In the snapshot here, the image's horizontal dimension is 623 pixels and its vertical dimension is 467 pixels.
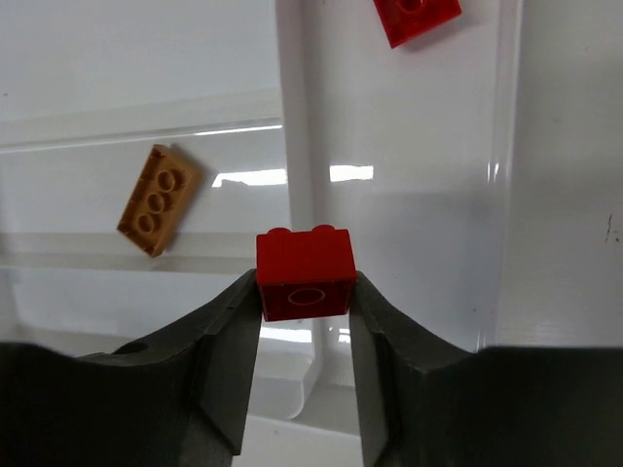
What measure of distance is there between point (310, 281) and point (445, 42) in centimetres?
13.6

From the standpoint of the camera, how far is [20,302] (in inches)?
11.85

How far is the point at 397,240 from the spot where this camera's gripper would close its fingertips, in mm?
77

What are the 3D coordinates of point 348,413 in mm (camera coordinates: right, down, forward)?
(15, 101, 211)

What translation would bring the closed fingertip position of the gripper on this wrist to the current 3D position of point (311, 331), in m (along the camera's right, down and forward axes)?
(0.001, 0.042, 0.083)

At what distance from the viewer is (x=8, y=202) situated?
284 millimetres

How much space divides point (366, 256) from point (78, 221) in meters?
0.20

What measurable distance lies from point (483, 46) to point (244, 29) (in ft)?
0.41

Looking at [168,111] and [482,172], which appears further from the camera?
[168,111]

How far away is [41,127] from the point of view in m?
0.26

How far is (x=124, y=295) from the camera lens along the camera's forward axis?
269mm

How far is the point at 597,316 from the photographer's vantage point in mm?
188

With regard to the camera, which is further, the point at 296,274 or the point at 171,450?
the point at 296,274

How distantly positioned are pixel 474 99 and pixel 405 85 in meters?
0.03

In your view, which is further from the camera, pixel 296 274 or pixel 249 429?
pixel 249 429

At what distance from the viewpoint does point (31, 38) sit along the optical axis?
0.815ft

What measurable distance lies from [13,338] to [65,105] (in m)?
0.19

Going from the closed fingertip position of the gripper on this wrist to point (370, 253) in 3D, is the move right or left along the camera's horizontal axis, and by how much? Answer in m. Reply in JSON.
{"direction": "right", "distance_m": 0.034}

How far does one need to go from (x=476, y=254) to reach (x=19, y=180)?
1.030ft

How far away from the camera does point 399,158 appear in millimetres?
199

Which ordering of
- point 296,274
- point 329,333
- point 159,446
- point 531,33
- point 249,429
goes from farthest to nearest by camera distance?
1. point 249,429
2. point 329,333
3. point 531,33
4. point 296,274
5. point 159,446

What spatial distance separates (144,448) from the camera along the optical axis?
0.06 m

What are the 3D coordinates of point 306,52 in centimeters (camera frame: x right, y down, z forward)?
(-0.7, -9.4, 20.0)

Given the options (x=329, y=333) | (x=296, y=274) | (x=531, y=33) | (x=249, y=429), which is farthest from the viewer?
(x=249, y=429)

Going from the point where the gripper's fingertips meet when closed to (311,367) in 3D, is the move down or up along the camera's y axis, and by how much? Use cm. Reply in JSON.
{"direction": "down", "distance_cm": 6.4}

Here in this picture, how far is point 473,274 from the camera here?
0.654 feet

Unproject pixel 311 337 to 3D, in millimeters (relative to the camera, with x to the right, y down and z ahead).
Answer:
(-5, 65, 233)
